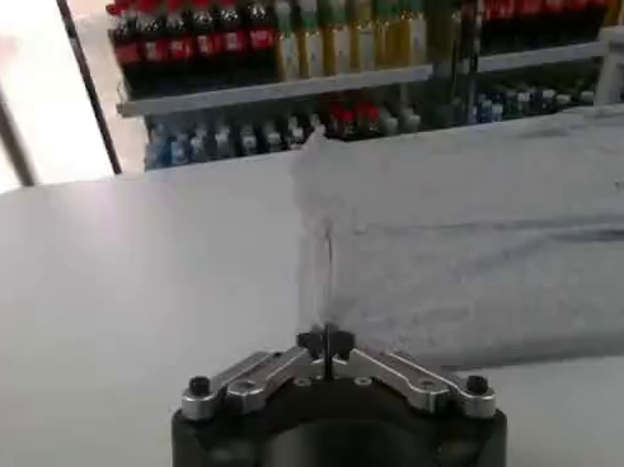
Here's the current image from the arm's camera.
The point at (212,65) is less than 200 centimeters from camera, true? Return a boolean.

true

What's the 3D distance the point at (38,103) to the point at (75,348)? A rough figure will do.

192 centimeters or so.

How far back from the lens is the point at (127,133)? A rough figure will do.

Approximately 131 centimeters.

